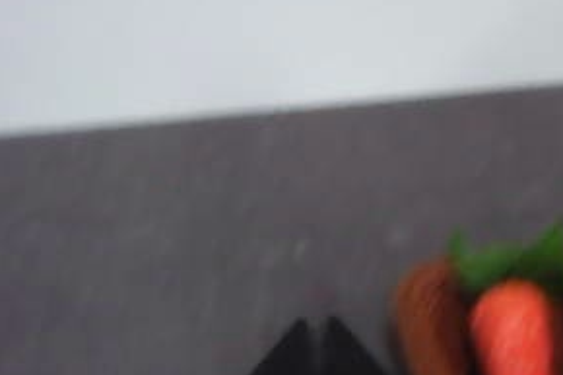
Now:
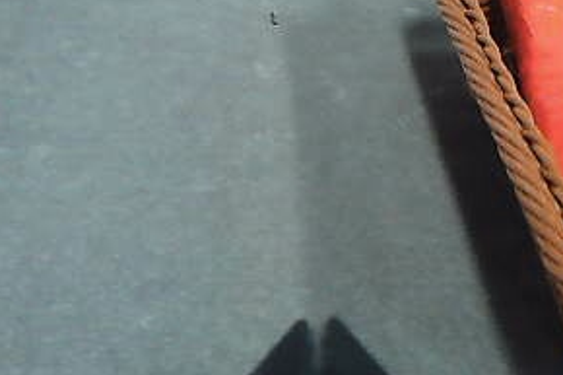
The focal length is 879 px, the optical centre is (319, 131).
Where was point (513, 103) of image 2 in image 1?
out of view
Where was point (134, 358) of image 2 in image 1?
out of view
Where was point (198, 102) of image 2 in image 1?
out of view
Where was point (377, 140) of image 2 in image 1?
out of view
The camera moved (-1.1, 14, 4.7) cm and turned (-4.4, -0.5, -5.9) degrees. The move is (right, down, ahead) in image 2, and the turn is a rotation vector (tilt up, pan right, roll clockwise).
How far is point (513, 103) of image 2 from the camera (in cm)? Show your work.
In image 1: out of view, so can't triangulate
Depth by eye: about 29.0 cm
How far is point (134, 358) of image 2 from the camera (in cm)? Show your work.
In image 1: out of view, so can't triangulate
Depth by eye: about 27.7 cm
